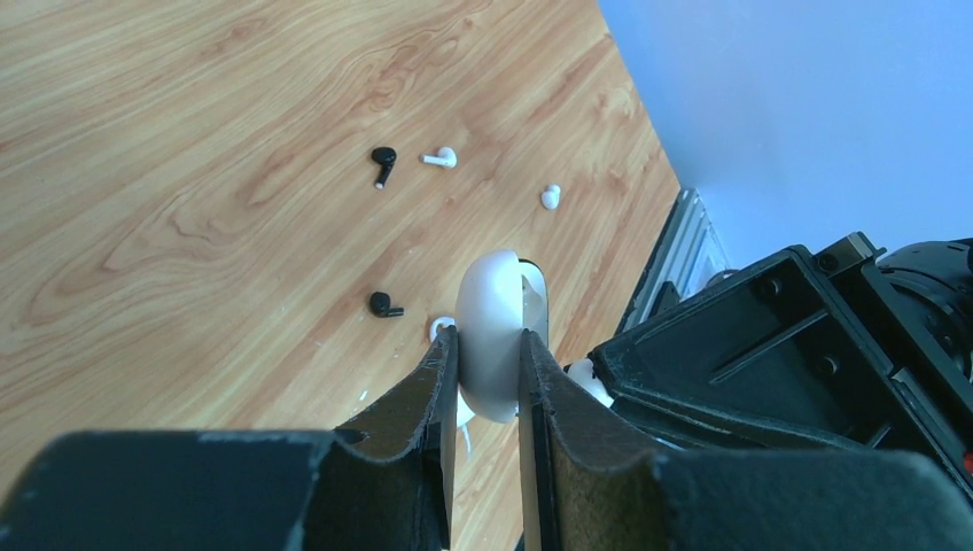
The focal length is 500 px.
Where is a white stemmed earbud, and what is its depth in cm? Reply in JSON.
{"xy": [444, 160], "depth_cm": 42.0}
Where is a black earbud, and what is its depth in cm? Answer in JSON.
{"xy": [383, 154], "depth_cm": 37.6}
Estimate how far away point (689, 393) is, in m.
0.144
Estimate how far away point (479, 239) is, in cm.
45.0
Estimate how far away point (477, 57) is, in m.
0.477
